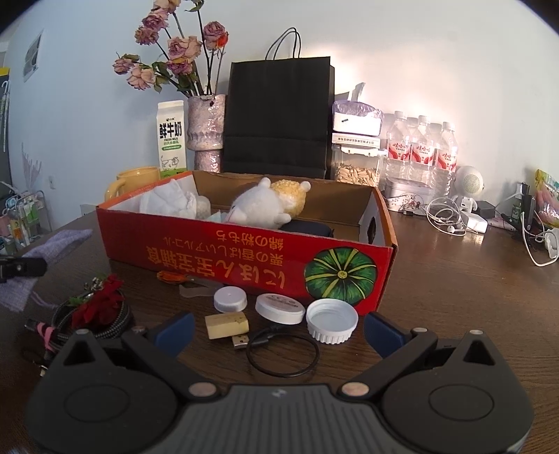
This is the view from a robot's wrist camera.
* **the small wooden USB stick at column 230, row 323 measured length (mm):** 31
